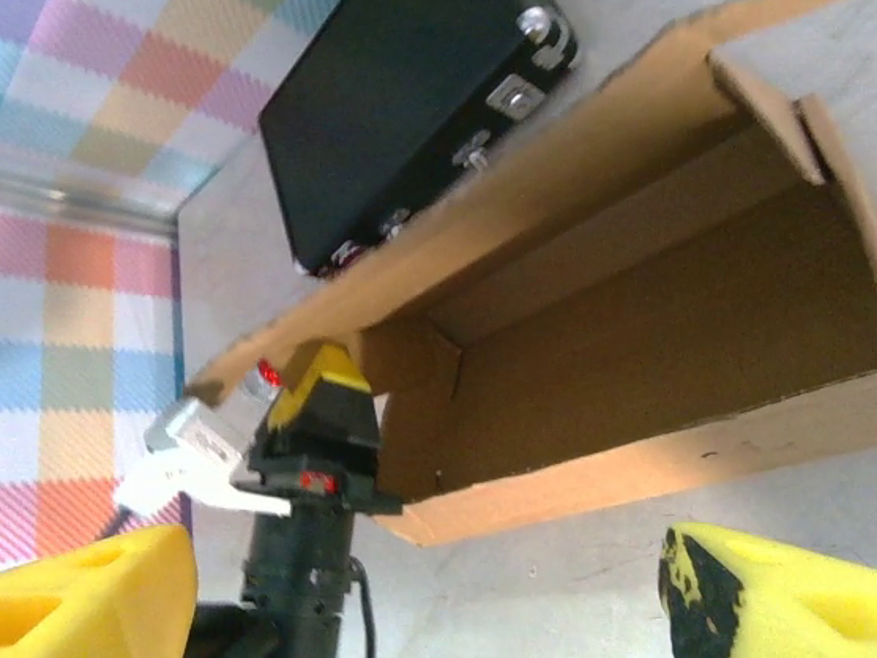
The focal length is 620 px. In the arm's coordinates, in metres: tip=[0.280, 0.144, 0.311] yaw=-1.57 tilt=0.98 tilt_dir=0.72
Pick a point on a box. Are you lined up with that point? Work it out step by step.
Box: at (663, 305)
Spot straight below the gripper: (854, 484)
Error right in the image ≈ -0.080 m
Error up in the image ≈ 0.102 m
Image right, in the arm's axes = (cos(yaw), sin(yaw)) = (cos(-1.57), sin(-1.57)) = (0.001, -1.000)
Image up, in the arm's axes = (-sin(yaw), cos(yaw)) = (1.000, 0.001)
Move = error right * image right + error up * image up = -0.080 * (0.001, -1.000) + 0.102 * (1.000, 0.001) = (0.102, 0.080) m
Goal = tip + move = (0.280, 0.144) + (0.102, 0.080) = (0.382, 0.224) m
Length of the move = sqrt(0.102^2 + 0.080^2) = 0.130 m
Lined up (within 0.02 m)? 0.130 >= 0.02, so no
